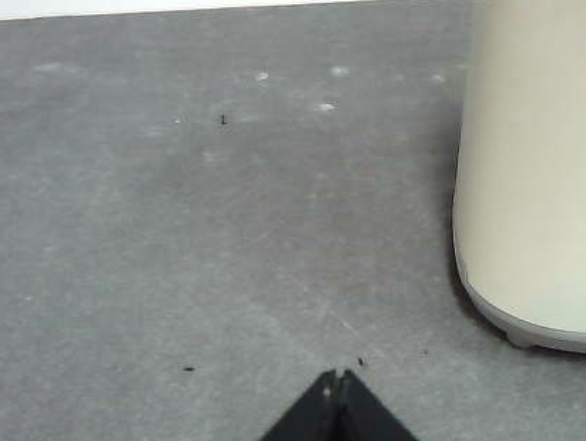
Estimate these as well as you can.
[request] Pick the farther one: the surface at (424, 417) or the table seen at (127, 203). Reply in plain English.
[reply] The table seen at (127, 203) is more distant.
[request] Pick the farther one: the surface at (397, 361) or the surface at (220, 191). Reply in plain English.
[reply] The surface at (220, 191) is more distant.
[request] Pick the farther one: the surface at (576, 67) or the surface at (340, 408). Reply in plain English.
[reply] The surface at (576, 67) is more distant.
[request] Pick the farther one: the surface at (211, 336) or the surface at (49, 267). Reply in plain English.
[reply] The surface at (49, 267) is more distant.
[request] how far away is the table seen at (127, 203) from the surface at (576, 67)
Reply in plain English.
[reply] They're about 26.7 centimeters apart.
